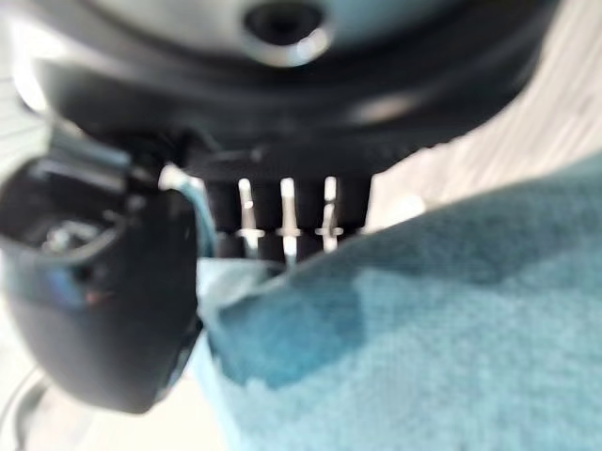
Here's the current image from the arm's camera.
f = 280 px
[INFO] range to the surface at (x=18, y=318): 6.6 centimeters
[INFO] camera depth of the surface at (x=523, y=366): 8.2 centimeters
[INFO] the surface at (x=85, y=281) camera distance: 6.3 centimeters
